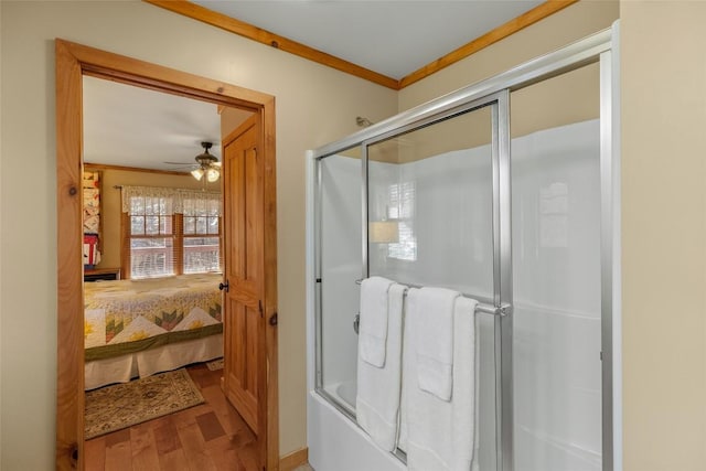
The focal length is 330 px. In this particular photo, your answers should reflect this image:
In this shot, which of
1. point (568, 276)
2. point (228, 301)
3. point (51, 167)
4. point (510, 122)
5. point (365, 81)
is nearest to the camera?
point (510, 122)

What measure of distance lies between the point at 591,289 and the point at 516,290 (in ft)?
0.98

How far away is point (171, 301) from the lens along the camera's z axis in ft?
10.9

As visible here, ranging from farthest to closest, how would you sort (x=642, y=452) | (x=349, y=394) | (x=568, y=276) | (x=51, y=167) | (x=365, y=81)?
(x=365, y=81), (x=349, y=394), (x=568, y=276), (x=51, y=167), (x=642, y=452)

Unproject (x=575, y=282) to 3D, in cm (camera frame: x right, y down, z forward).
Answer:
(101, 22, 151)

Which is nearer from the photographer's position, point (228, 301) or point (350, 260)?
point (350, 260)

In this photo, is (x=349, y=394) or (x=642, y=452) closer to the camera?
(x=642, y=452)

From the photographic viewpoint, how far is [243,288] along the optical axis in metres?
2.45

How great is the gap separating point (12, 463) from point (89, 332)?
1.91 m

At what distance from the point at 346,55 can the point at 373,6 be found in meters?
0.49

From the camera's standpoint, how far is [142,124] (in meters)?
3.38

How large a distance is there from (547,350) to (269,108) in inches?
74.6

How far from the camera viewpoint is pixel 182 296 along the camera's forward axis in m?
3.42

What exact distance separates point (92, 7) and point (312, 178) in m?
1.21

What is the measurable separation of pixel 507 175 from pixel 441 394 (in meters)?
0.78

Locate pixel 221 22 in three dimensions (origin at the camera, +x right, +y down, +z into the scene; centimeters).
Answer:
(-67, -109, 169)

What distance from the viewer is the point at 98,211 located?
5.20 meters

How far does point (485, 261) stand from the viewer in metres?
1.41

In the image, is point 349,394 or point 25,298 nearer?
point 25,298

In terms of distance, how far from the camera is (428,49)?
206 cm

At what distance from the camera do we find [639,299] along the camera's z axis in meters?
0.67

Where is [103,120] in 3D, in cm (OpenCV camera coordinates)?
(-249, -114, 330)

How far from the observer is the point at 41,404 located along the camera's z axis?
128 centimetres
